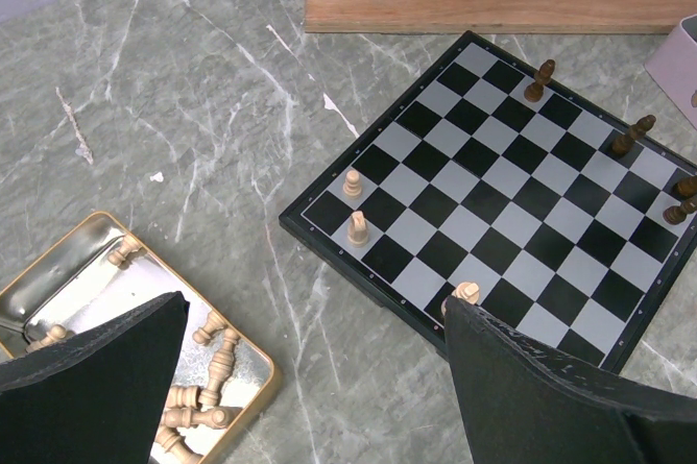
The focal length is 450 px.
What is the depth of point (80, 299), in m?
0.37
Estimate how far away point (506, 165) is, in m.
0.40
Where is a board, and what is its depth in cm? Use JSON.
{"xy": [506, 208], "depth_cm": 38.2}
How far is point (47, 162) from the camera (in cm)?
41.8
